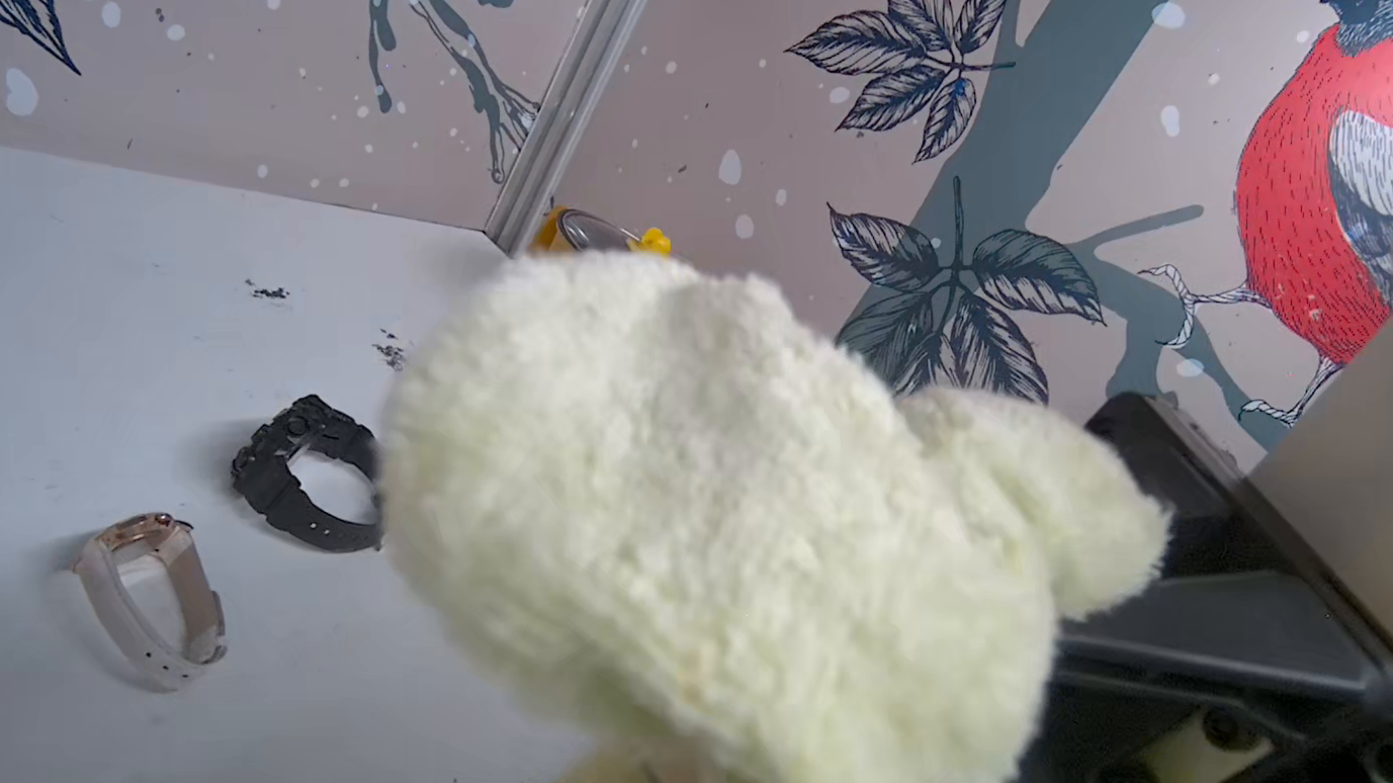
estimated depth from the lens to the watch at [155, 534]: 28.9 centimetres
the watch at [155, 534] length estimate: 6.5 centimetres
